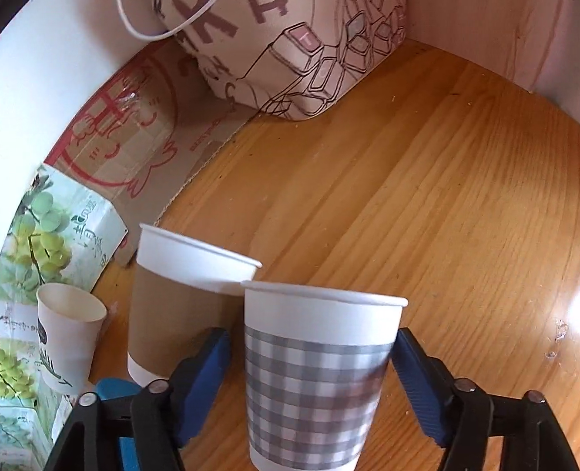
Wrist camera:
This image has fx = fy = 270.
[INFO] camera-to-brown-sleeved cup distance (cm): 10.8
[INFO] measured depth of the grey-checked paper cup (cm): 7.7
[INFO] camera-to-wooden table at (x=417, y=214) distance (cm): 15.0
[INFO] depth to the printed bag at (x=290, y=36) (cm): 13.4
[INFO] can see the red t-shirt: No
